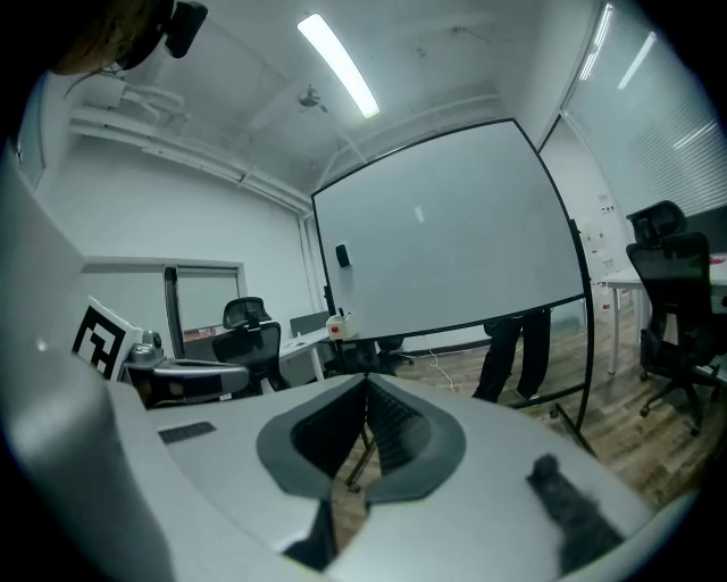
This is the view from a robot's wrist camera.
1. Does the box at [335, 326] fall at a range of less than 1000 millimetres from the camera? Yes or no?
yes
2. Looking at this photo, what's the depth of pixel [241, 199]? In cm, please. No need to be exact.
186 centimetres
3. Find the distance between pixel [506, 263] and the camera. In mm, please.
566 millimetres
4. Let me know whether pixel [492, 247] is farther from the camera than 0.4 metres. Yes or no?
yes
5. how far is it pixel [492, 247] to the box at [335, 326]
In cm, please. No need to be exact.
76 centimetres
